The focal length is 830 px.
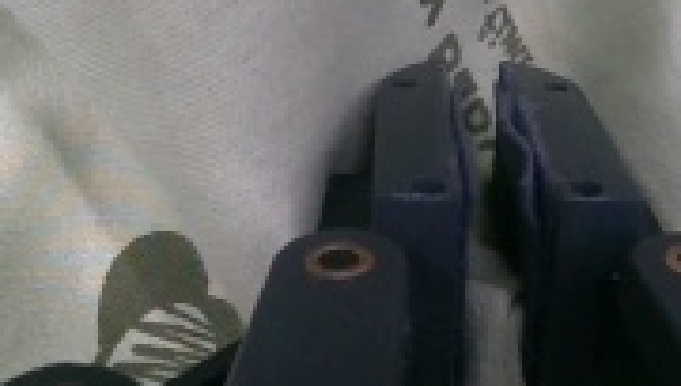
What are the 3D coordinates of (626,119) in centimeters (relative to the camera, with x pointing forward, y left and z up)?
(10.5, -3.8, 1.0)

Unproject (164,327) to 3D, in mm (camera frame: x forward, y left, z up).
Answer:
(103, 21, -16)

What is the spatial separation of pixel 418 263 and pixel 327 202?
0.016m

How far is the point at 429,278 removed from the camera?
3.12 inches

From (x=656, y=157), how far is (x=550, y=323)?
0.036 meters

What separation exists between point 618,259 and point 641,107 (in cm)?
3.5

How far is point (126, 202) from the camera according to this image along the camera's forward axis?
0.102 meters

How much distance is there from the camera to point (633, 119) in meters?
0.104

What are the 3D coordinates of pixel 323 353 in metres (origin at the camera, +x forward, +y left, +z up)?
(0.061, 0.001, -0.011)

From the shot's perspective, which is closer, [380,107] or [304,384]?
[304,384]

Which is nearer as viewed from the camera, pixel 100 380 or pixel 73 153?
pixel 100 380

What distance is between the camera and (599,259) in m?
0.076

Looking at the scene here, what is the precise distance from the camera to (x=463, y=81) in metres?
0.109

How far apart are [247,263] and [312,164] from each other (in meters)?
0.013

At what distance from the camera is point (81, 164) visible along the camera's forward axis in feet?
0.335

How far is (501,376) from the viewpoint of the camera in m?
0.092

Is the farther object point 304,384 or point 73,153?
point 73,153

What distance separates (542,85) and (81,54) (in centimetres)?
5.3

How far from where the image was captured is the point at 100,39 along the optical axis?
8.5cm

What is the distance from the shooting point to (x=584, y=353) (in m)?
0.079
